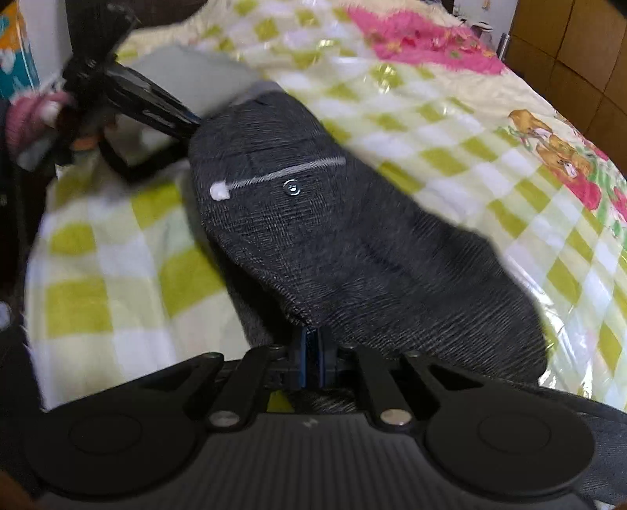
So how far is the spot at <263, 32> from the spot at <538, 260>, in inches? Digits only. 26.4
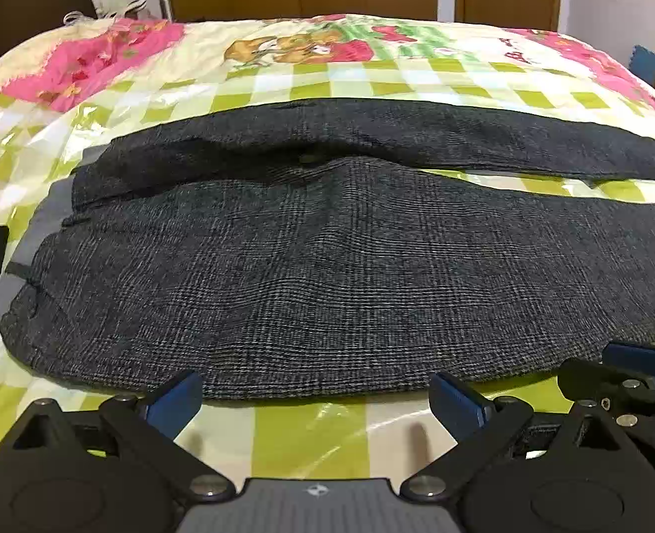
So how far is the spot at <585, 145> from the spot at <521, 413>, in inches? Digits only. 14.8
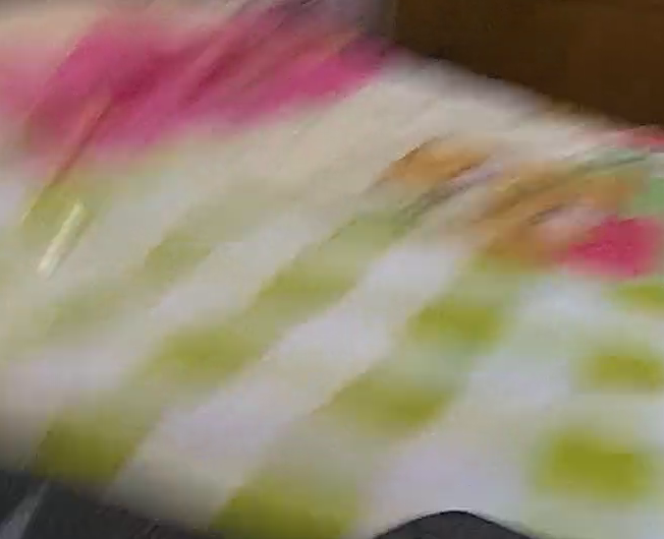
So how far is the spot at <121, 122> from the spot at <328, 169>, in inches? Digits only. 11.2
